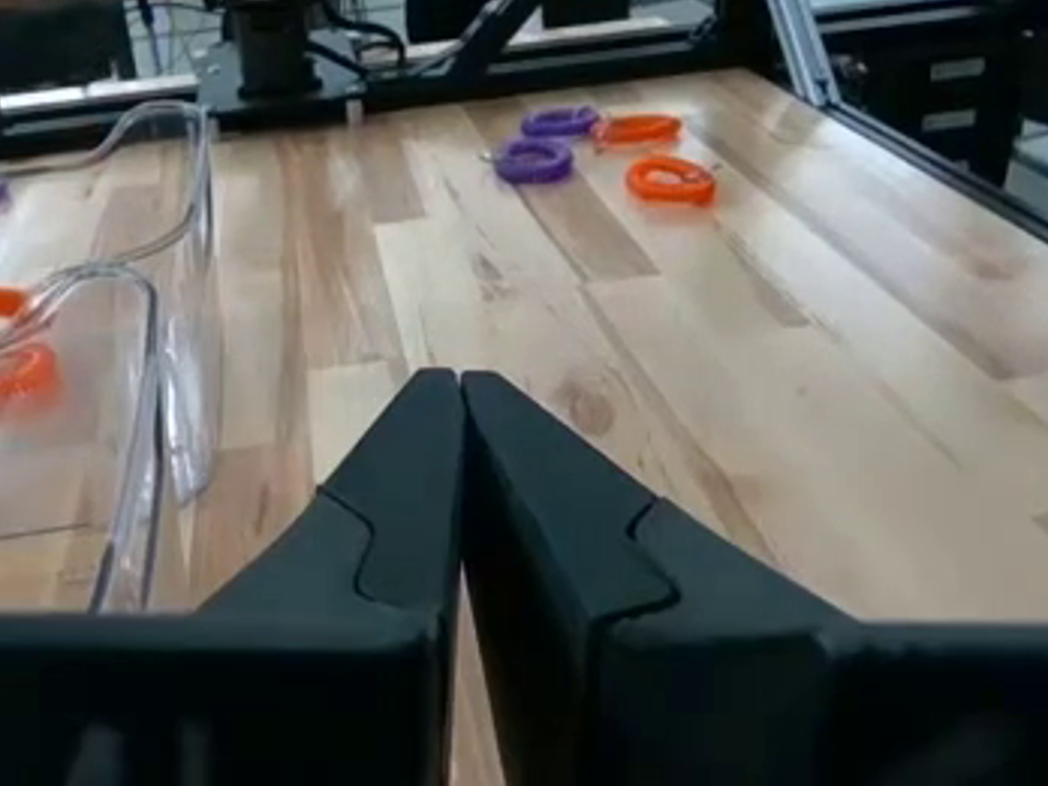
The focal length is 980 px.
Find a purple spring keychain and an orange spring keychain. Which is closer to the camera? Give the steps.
Purple spring keychain: pixel (534, 158), depth: about 62.4 cm
Orange spring keychain: pixel (19, 374), depth: about 44.0 cm
Comparison: 44.0 < 62.4
Closer to the camera: orange spring keychain
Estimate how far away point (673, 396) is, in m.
0.384
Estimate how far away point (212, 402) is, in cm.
41.1
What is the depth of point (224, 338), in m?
0.459
